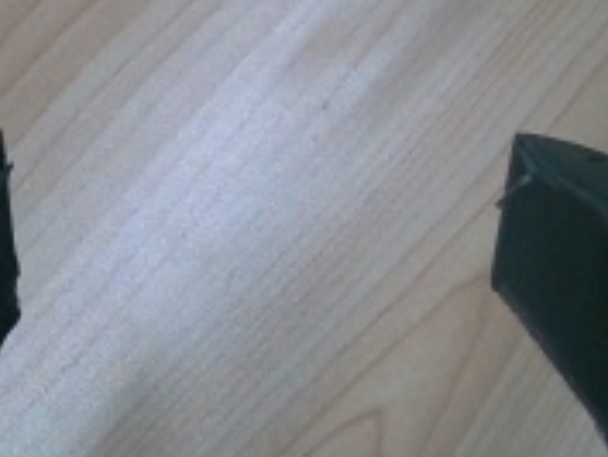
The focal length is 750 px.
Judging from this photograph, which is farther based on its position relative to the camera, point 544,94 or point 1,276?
point 544,94

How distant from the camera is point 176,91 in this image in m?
0.182

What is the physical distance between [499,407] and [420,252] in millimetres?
37

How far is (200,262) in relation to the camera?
0.167m

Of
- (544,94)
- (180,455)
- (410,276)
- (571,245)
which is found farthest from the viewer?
(544,94)

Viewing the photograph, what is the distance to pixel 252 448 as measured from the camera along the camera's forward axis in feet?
0.505

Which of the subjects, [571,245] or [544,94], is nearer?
[571,245]

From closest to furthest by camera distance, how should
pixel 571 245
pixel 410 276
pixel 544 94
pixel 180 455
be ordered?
1. pixel 571 245
2. pixel 180 455
3. pixel 410 276
4. pixel 544 94

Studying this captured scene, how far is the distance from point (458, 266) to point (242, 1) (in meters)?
0.087

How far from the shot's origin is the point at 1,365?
0.152 m

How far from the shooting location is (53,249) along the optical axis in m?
0.163

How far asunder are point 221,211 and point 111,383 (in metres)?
0.046

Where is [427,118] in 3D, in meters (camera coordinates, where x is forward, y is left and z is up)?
(0.188, -0.030, 0.027)

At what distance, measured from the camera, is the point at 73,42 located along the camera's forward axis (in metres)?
0.183

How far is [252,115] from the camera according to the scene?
18.2 cm

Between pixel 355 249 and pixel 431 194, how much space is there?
23 millimetres

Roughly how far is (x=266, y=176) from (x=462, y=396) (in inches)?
2.54

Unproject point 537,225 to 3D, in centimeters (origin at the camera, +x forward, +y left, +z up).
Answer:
(10.5, -3.1, 0.1)

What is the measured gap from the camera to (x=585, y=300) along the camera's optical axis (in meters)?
0.096

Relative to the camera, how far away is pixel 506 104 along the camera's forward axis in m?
0.192

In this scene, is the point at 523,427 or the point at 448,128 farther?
the point at 448,128

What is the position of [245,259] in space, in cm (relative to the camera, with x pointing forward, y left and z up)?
(16.8, 1.4, -0.7)

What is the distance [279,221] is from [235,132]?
25 millimetres
